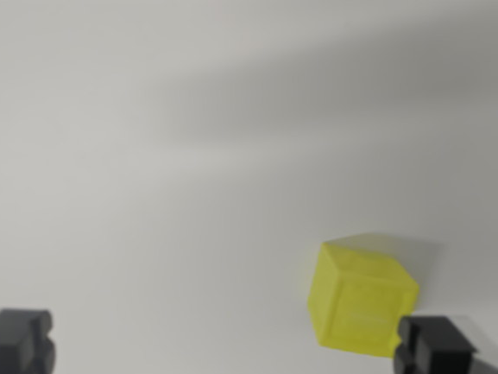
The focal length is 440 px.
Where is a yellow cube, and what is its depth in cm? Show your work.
Position in the image: (362, 291)
Edges: (310, 289), (410, 313)
Span in the image = sqrt((410 - 310)**2 + (313 - 289)**2) = 103 px
Actual span ~ 7.2 cm
Distance from the camera = focal length * actual span / span in the image = 440 * 7.2 / 103 = 30.8 cm
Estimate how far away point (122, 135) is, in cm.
31.4
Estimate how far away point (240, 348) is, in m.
0.359
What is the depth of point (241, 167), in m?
0.319
